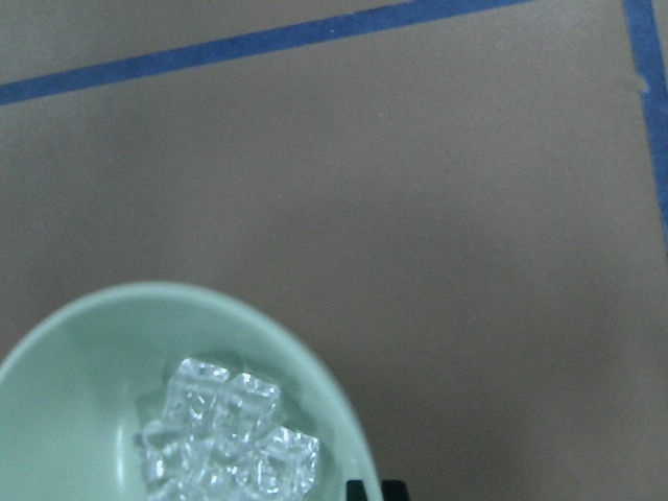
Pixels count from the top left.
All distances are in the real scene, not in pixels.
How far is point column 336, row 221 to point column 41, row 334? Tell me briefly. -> My estimate is 4.7 inches.
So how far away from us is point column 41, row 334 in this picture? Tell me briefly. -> 7.1 inches or so.
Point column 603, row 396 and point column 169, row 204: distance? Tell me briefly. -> 7.2 inches or so.
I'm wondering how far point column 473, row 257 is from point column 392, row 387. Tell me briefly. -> Roughly 2.3 inches.
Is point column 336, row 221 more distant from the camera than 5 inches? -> Yep.
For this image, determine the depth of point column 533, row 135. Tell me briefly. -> Roughly 7.1 inches from the viewpoint.
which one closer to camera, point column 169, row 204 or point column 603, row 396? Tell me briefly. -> Point column 603, row 396, I think.
